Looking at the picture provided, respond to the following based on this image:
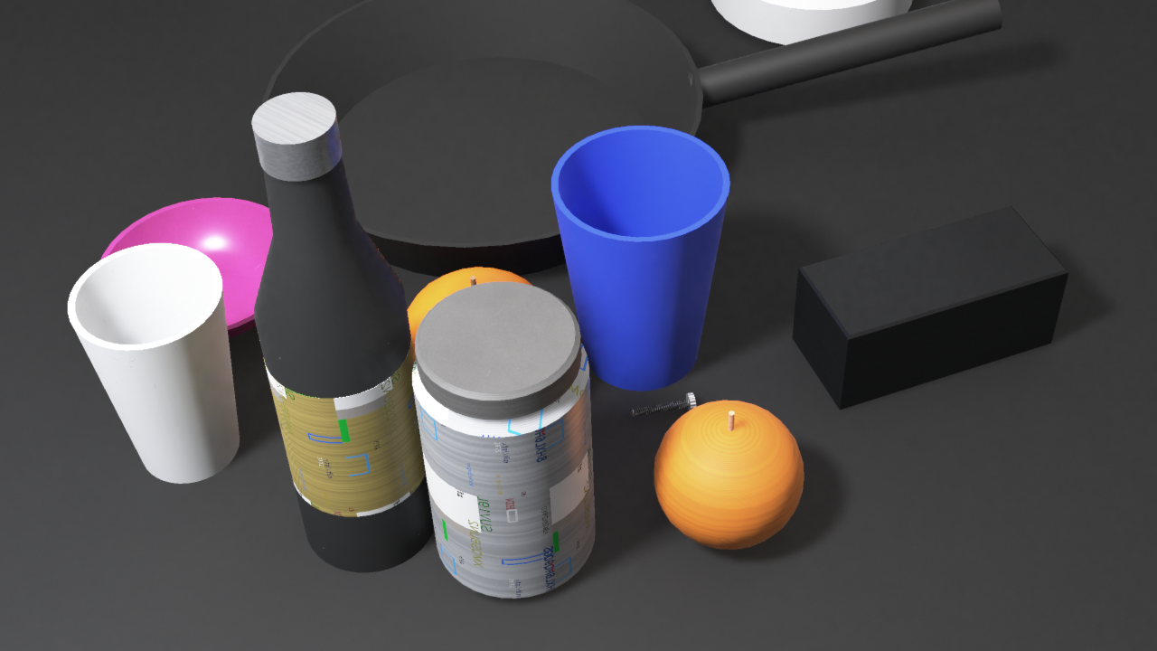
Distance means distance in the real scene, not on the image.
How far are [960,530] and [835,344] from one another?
102mm

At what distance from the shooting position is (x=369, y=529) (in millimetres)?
716

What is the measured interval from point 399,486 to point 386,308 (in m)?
0.097

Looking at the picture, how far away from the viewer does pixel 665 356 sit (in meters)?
0.791

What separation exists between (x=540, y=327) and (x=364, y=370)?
0.071 m

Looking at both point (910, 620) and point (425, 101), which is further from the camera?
point (425, 101)

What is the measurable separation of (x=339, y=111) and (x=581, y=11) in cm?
15.4

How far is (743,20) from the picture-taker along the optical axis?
1003 millimetres

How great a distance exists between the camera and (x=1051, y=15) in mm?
1016

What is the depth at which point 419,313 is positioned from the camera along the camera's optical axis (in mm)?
760

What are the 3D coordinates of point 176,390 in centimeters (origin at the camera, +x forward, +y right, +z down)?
(72.4, -17.5, 2.8)

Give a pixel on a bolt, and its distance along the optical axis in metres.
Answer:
(667, 406), 0.793 metres

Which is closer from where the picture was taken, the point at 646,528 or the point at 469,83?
the point at 646,528

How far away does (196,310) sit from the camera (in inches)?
30.00

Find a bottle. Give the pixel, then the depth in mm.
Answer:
(337, 350), 638 mm

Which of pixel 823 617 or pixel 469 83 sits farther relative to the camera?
pixel 469 83

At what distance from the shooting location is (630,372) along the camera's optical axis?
79.8 cm

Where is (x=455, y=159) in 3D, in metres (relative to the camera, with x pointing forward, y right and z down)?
(0.931, -0.069, -0.093)

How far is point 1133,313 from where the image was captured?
83.6cm
